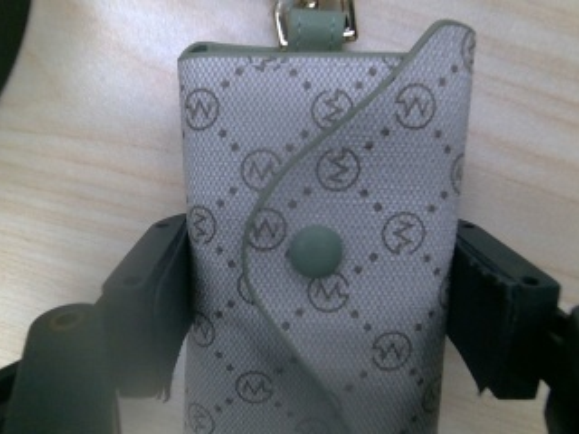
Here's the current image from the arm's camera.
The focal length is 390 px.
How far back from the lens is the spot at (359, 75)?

3.0 in

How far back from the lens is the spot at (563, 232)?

4.1 in

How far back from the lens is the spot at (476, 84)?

3.9 in

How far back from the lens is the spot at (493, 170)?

4.0 in

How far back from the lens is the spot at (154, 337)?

2.6 in

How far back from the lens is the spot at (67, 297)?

4.3 in

